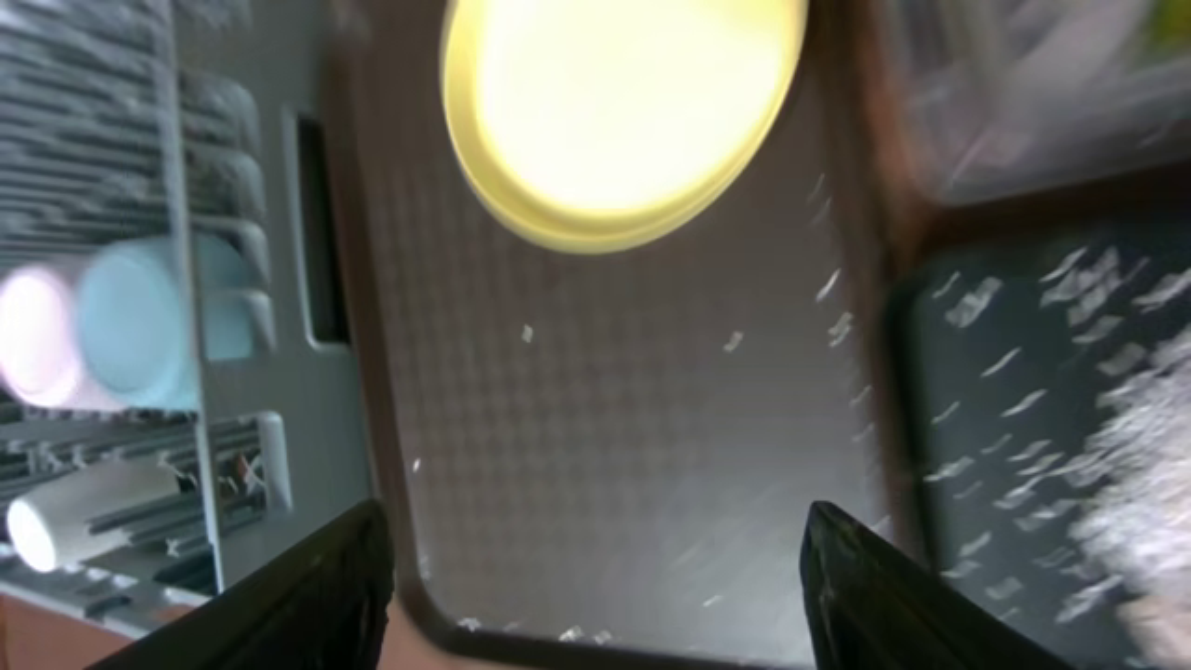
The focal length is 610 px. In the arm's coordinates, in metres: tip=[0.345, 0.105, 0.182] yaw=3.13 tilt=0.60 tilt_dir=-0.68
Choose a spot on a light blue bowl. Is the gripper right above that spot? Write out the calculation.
Light blue bowl: pixel (131, 308)
Where the gripper would land: (799, 384)
Error right in the picture ≈ -0.361 m
Error up in the picture ≈ 0.029 m
Picture right, in the arm's axes = (cos(yaw), sin(yaw)) = (cos(3.13), sin(3.13)) = (-1.000, 0.012)
Picture up, in the arm's axes = (-sin(yaw), cos(yaw)) = (-0.012, -1.000)
Move = error right × picture right + error up × picture up = -0.361 × (-1.000, 0.012) + 0.029 × (-0.012, -1.000) = (0.361, -0.033) m
Goal = tip + move = (0.345, 0.105) + (0.361, -0.033) = (0.706, 0.072) m
Length of the move = √(0.361² + (-0.033)²) = 0.363 m
Lined up (within 0.02 m)? 0.363 ≥ 0.02, so no
